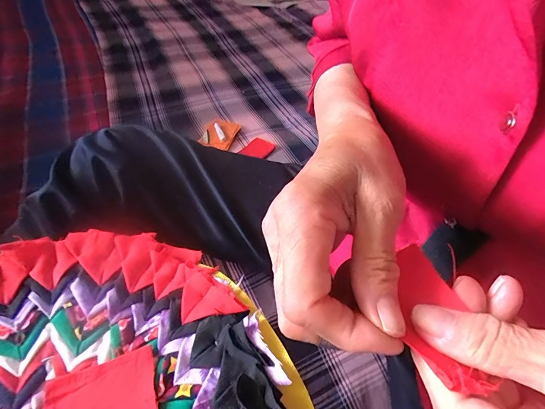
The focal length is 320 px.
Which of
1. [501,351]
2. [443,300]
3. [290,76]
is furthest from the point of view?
[290,76]

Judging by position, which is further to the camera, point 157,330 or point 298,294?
point 157,330

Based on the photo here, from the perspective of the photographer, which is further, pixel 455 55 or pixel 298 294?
pixel 455 55

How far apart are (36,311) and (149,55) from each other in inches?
37.11

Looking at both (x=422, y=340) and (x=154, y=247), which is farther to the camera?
(x=154, y=247)

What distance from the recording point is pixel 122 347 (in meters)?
0.18

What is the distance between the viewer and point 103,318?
7.65 inches

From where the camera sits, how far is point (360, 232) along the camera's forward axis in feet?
0.52

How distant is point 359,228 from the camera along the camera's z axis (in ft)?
0.52

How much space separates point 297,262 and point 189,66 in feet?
2.87

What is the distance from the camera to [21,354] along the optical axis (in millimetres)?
184

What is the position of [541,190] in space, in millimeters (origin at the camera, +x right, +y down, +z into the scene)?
(147, -8, 175)

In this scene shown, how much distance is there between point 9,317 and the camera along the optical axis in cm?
19.6

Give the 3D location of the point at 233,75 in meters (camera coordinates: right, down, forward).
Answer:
(-0.101, -0.332, 0.832)

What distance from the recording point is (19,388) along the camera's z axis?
172 mm

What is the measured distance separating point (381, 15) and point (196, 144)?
288 millimetres

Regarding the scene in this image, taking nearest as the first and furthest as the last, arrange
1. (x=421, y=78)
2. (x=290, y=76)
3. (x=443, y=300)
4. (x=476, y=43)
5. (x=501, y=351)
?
(x=501, y=351) < (x=443, y=300) < (x=476, y=43) < (x=421, y=78) < (x=290, y=76)

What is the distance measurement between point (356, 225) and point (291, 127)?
1.903 feet

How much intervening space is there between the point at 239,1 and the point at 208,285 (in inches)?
49.60

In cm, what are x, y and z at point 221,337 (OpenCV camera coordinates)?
(-2.8, 7.3, 17.7)

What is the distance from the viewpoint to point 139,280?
0.683ft

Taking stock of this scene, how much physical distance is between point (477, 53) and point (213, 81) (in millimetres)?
716

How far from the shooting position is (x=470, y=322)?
140 millimetres
